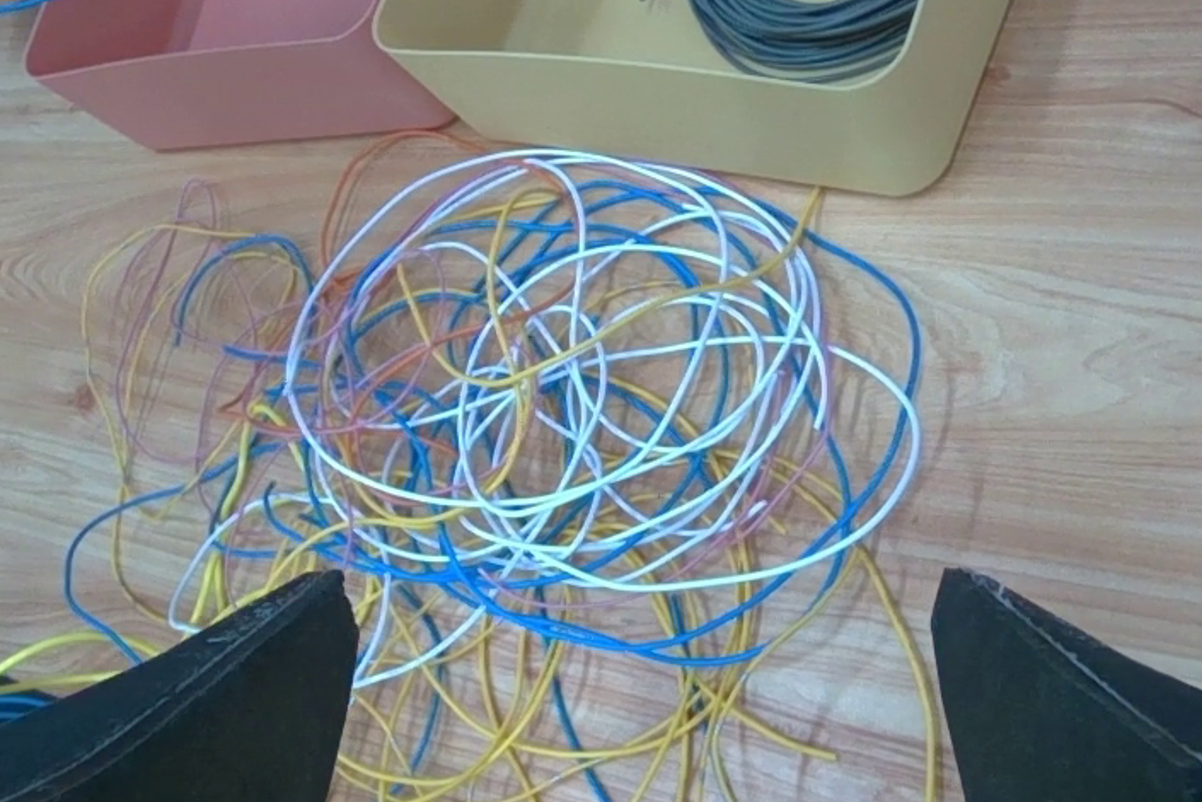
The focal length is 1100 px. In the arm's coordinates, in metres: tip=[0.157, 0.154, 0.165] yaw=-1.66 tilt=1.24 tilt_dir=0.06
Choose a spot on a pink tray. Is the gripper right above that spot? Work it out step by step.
Pink tray: pixel (251, 81)
Where the gripper would land: (891, 717)
Gap right in the picture ~ -0.205 m
Gap up in the picture ~ 0.233 m
Picture right, in the arm's axes = (cos(yaw), sin(yaw)) = (cos(-1.66), sin(-1.66)) = (-0.089, -0.996)
Picture up, in the arm's axes = (-sin(yaw), cos(yaw)) = (0.996, -0.089)
Move = gap right * picture right + gap up * picture up = -0.205 * (-0.089, -0.996) + 0.233 * (0.996, -0.089) = (0.250, 0.183) m
New position = tip + move = (0.157, 0.154) + (0.250, 0.183) = (0.407, 0.337) m
Distance to move = sqrt(0.250**2 + 0.183**2) = 0.310 m
Lined up (within 0.02 m)? 0.310 >= 0.02, so no
